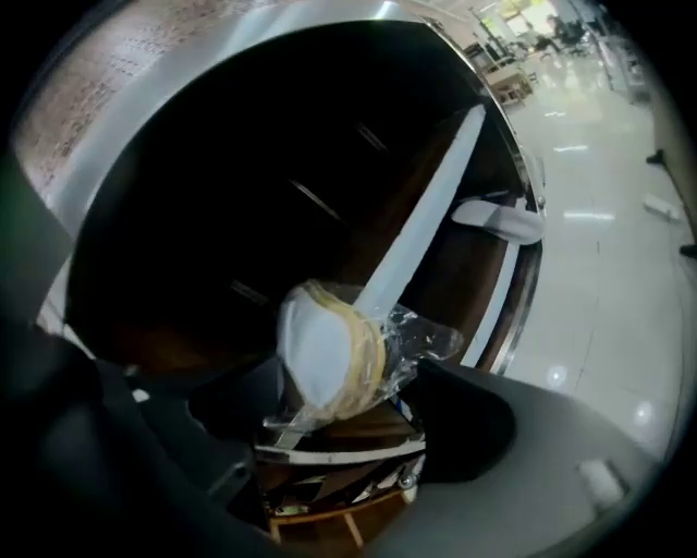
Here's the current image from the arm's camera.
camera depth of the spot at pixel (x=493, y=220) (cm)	36.3
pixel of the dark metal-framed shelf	(x=455, y=281)
